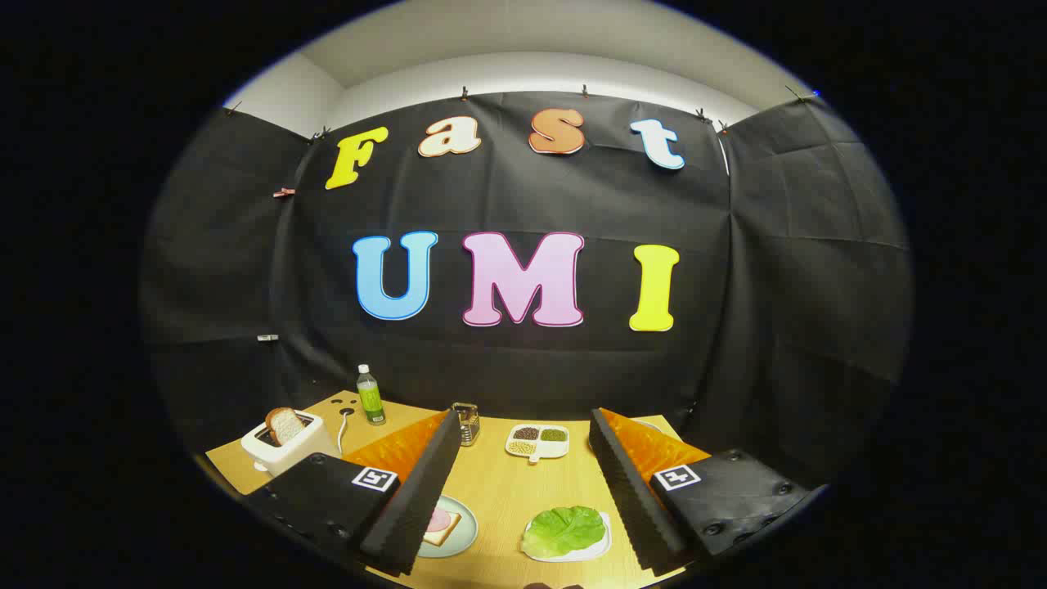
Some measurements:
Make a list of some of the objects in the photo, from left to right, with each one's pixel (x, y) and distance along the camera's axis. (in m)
1. colorful foam letter: [353, 150], 0.787 m
2. green bottle: [366, 385], 0.630 m
3. colorful foam letter: [369, 251], 0.807 m
4. colorful foam letter: [456, 134], 0.781 m
5. metal grater: [468, 413], 0.606 m
6. white divided tray: [543, 449], 0.585 m
7. colorful foam letter: [550, 269], 0.798 m
8. colorful foam letter: [556, 132], 0.779 m
9. colorful foam letter: [655, 138], 0.781 m
10. colorful foam letter: [657, 262], 0.799 m

